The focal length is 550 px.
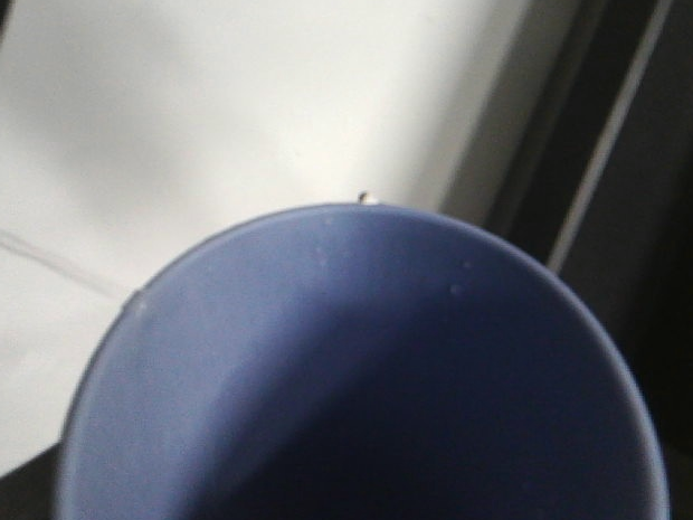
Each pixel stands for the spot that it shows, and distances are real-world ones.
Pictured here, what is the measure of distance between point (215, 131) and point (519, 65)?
179 mm

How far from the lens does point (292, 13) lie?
314 mm

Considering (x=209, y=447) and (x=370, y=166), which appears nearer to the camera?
(x=209, y=447)

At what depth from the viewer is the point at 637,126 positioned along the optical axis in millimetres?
268

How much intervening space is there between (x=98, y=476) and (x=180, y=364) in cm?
2.6

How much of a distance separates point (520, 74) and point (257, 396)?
266mm

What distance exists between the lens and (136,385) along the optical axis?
9.5 centimetres

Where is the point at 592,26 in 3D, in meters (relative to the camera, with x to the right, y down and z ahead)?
(0.115, -0.109, 0.257)

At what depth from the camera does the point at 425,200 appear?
0.318 meters

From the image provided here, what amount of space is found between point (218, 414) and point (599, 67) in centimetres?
22.6

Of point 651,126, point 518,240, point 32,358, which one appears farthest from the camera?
point 32,358

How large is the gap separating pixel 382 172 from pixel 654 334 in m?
0.168

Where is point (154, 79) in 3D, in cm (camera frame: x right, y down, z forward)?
(-10.9, -10.2, 31.2)

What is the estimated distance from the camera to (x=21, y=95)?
30.8 cm

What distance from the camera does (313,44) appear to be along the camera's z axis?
314 mm

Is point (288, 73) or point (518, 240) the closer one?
point (518, 240)

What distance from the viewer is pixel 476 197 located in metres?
0.318

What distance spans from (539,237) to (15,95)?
290mm

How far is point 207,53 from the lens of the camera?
312 mm

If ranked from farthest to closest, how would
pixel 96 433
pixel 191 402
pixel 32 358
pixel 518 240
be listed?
pixel 32 358, pixel 518 240, pixel 191 402, pixel 96 433

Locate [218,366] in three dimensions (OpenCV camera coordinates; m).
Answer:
(-0.026, 0.022, 0.114)

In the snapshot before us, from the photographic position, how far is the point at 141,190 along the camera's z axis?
31.2cm

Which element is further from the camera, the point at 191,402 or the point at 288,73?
the point at 288,73
